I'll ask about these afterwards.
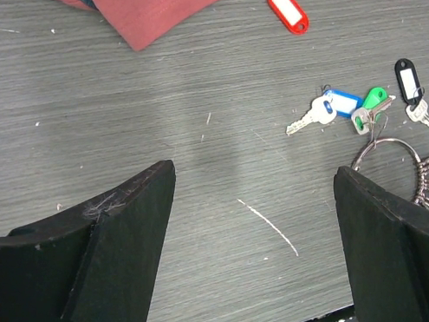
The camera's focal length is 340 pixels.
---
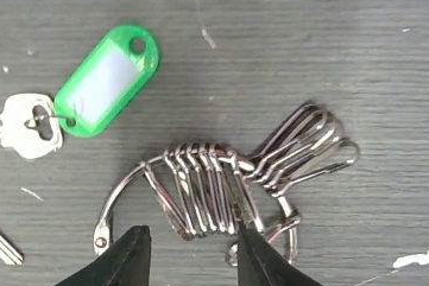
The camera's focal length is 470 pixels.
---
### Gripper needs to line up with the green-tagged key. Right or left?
left

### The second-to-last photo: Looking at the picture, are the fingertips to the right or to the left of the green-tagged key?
left

